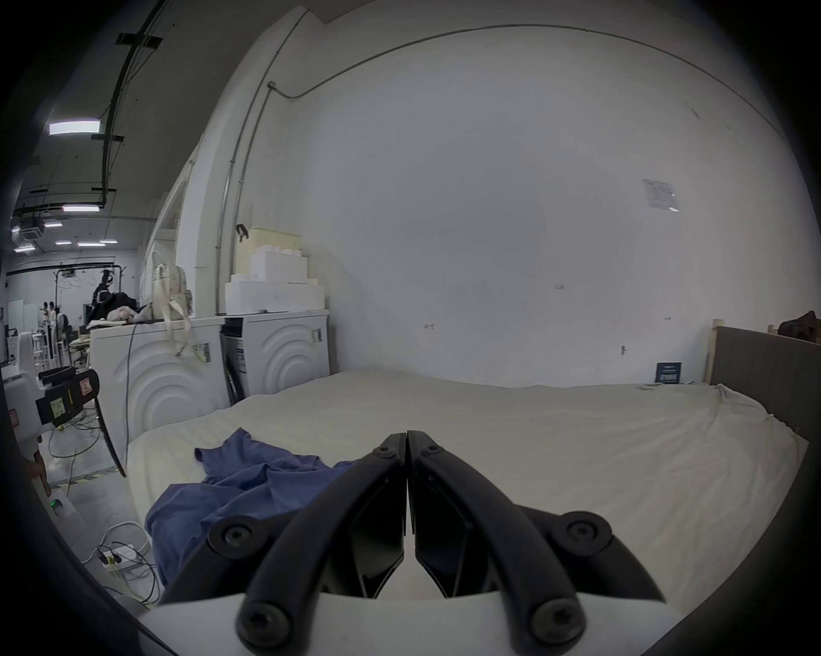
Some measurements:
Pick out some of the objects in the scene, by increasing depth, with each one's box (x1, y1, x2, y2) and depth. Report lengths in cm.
white foam block: [225, 281, 325, 314]; 90.2 cm
white washing machine: [223, 310, 329, 397]; 101.2 cm
white foam block: [248, 249, 307, 283]; 101.7 cm

